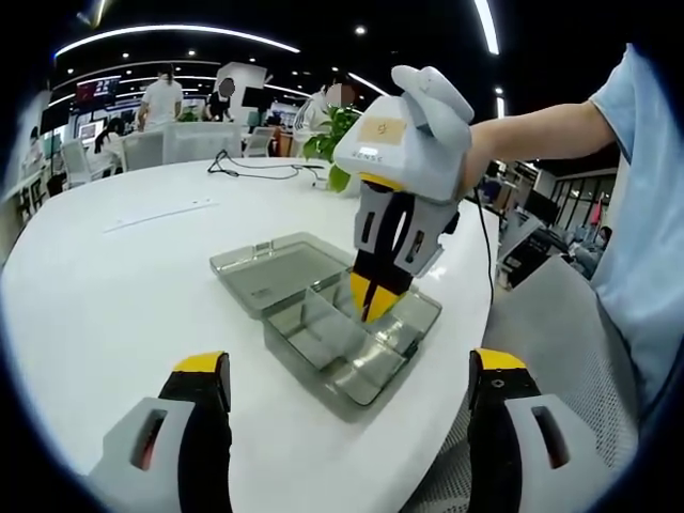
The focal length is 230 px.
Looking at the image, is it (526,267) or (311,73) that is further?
(311,73)

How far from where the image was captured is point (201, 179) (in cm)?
58.8

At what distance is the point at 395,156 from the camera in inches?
3.90

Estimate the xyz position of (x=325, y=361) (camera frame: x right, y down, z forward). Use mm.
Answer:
(-21, 101, 198)

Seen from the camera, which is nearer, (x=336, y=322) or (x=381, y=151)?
(x=381, y=151)

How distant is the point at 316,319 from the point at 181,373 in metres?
0.15

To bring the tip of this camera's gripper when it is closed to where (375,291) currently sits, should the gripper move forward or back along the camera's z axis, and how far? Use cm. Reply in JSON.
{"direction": "forward", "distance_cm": 8.1}

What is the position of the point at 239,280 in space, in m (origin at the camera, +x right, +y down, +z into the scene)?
(-0.116, 0.027, 0.224)

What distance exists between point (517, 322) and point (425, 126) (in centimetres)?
32.8

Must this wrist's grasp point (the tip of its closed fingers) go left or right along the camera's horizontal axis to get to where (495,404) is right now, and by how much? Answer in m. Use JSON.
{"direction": "right", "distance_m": 0.048}

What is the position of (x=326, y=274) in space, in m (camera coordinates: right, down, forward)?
(-0.026, 0.023, 0.278)

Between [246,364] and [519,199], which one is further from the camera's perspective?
[519,199]

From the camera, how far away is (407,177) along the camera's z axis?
10.4cm

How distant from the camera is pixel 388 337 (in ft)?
0.77

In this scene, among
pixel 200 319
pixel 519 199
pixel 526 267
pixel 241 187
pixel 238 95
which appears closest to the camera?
pixel 200 319

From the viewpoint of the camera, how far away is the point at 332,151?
0.62 meters

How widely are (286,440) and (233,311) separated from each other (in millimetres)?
147

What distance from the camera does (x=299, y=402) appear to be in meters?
0.15

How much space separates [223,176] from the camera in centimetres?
63.9

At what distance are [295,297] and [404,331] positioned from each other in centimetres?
12.7

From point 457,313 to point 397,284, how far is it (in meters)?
0.20

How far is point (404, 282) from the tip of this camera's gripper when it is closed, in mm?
81

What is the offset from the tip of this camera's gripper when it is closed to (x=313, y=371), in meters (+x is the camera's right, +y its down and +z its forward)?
(-0.034, 0.047, 0.070)

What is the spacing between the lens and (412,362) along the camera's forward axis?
217mm

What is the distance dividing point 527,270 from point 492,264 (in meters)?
2.31

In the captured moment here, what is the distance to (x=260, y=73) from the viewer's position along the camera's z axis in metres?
3.58

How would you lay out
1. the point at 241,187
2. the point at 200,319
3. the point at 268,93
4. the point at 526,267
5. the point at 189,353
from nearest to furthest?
1. the point at 189,353
2. the point at 200,319
3. the point at 241,187
4. the point at 526,267
5. the point at 268,93
